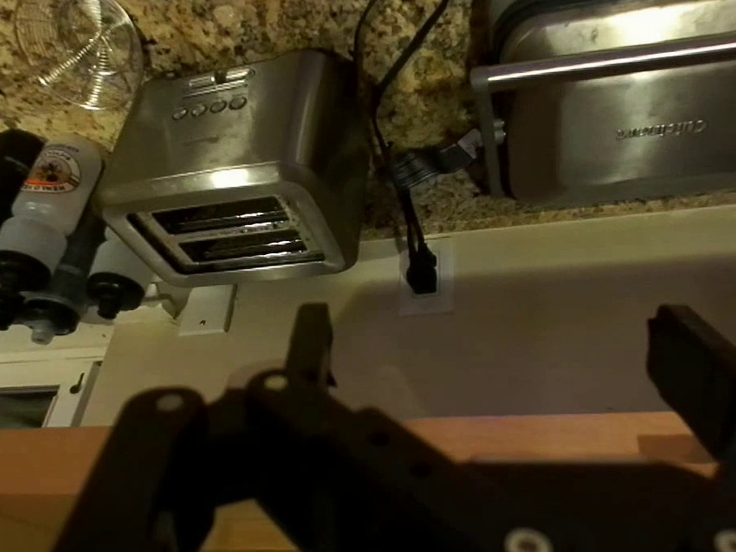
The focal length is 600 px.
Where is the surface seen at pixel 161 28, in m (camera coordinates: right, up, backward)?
(-0.235, 0.283, -0.685)

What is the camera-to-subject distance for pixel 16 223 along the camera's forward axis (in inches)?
29.47

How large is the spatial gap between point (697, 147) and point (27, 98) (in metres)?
0.801

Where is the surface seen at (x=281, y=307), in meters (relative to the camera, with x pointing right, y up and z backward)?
(-0.113, -0.041, -0.785)

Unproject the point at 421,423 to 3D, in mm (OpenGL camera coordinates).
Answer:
(29, -80, -322)

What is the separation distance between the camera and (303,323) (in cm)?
14.2

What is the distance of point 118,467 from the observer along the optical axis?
9.2 cm

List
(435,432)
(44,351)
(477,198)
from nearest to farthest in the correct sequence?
1. (435,432)
2. (477,198)
3. (44,351)

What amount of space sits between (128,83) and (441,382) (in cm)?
52.1

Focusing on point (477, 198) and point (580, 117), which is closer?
point (580, 117)

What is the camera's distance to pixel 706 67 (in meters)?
0.500

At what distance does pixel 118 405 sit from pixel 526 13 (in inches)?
25.56

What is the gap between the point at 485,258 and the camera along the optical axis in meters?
0.744

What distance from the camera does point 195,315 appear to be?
0.808 metres

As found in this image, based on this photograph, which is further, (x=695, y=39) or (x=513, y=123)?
(x=513, y=123)

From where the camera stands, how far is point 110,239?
30.22 inches

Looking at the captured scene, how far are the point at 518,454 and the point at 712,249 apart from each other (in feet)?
1.658

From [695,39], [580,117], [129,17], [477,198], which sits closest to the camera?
[695,39]

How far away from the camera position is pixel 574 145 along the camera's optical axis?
58.4cm

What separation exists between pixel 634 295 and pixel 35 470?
0.592 meters

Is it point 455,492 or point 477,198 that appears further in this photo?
point 477,198

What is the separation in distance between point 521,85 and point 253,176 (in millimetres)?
269

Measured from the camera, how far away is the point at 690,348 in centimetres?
13.8
